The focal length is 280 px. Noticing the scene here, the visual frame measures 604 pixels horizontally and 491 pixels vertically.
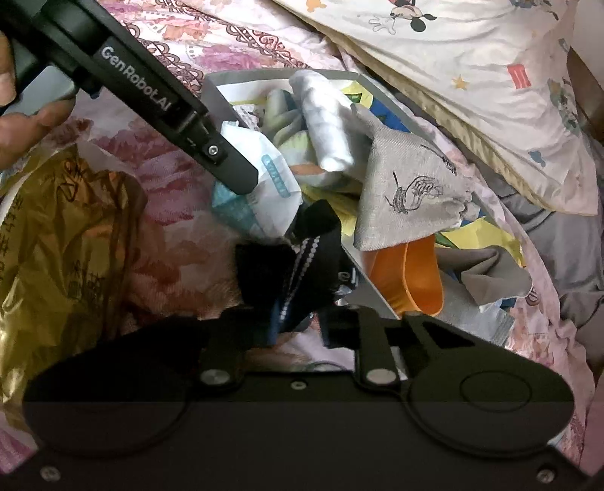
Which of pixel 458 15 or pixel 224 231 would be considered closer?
pixel 224 231

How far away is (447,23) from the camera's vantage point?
0.953 ft

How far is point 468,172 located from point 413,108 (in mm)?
131

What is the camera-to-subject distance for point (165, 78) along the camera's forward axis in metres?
0.107

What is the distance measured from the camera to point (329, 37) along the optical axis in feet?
1.252

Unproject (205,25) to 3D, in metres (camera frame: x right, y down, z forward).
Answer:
(-0.138, -0.301, 0.310)

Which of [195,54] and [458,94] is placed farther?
[458,94]

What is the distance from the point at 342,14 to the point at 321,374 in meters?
0.462

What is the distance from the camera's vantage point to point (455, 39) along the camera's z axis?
0.295 meters

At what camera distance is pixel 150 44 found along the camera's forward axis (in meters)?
0.244

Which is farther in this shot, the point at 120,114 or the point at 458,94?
the point at 458,94

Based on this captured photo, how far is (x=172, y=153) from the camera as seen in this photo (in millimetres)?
195

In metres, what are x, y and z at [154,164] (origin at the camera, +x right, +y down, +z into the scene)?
(-0.107, -0.050, 0.183)

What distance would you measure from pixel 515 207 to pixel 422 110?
216 millimetres

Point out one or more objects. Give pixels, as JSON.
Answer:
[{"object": "dark sock", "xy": [291, 261]}]

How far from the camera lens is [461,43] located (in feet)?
0.963

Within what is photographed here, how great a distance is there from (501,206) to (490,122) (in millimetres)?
129

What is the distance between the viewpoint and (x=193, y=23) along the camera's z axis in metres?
0.302
